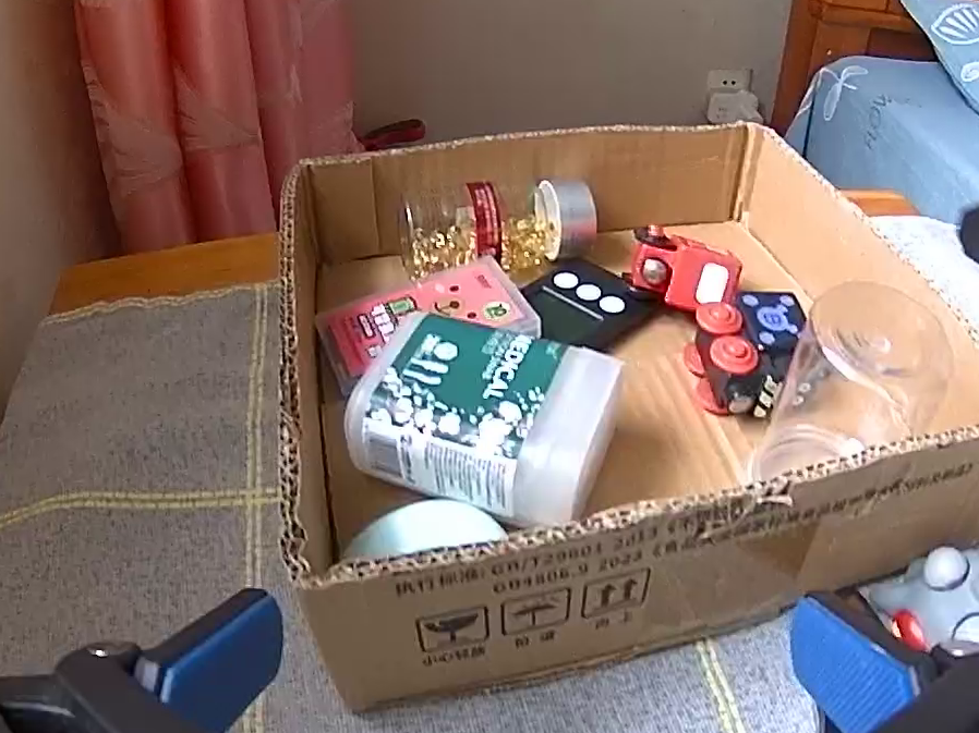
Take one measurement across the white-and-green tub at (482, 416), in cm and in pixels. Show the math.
Physical size ≈ 6.4 cm
Edge pixels: (452, 500), (509, 328)
Apparent size = sqrt((509 - 452)^2 + (500 - 328)^2) = 181 px
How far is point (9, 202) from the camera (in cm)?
39.2
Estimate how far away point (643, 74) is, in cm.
125.9
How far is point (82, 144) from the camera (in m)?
0.52
